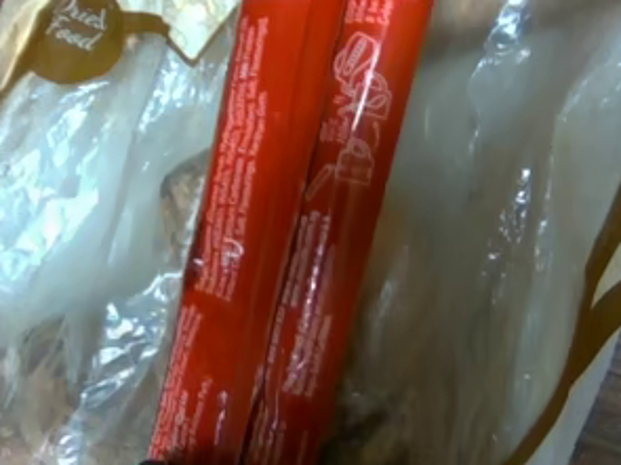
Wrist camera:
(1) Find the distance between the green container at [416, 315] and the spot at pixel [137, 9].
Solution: Not in view.
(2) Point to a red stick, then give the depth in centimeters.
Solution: [299, 234], 8.8 centimeters
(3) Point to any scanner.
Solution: No scanner visible.
